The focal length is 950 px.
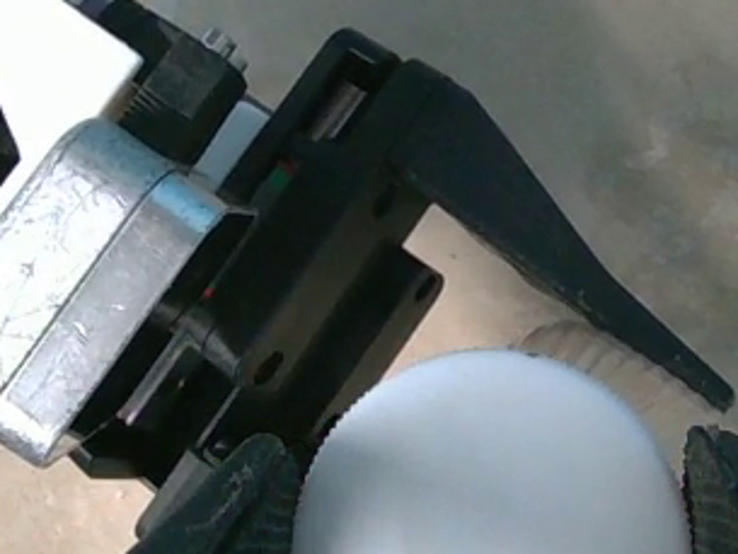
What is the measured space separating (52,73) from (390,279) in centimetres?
10.6

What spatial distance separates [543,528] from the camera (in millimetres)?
91

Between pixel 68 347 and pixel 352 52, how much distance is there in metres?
0.089

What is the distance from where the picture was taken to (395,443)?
9.5 centimetres

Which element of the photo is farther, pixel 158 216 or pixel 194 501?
pixel 158 216

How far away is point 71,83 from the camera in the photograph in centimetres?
13.2

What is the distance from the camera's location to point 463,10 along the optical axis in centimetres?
34.6

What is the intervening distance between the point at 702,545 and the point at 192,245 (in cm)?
7.2

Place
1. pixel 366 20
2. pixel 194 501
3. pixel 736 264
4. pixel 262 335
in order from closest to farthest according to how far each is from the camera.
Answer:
pixel 194 501 → pixel 262 335 → pixel 736 264 → pixel 366 20

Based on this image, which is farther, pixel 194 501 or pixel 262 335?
pixel 262 335

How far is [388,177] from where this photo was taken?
0.606ft

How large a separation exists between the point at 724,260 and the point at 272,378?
16.9 cm

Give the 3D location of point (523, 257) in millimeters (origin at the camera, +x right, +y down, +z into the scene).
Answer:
(29, -4, 176)

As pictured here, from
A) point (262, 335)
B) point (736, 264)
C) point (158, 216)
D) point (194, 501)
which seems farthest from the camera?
point (736, 264)

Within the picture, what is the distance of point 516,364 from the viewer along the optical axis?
9.7 centimetres

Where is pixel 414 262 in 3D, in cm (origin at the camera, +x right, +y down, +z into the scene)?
(1.1, -0.4, 22.4)

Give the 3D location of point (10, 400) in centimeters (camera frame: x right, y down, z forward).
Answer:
(-4.5, 1.5, 12.7)

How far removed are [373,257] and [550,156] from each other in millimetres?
135

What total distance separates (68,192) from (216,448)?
0.262ft

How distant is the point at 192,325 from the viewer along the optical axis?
7.32 inches

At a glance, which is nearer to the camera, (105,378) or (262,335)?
(105,378)

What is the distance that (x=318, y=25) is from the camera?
1.211 feet

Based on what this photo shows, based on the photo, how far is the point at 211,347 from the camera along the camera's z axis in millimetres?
184
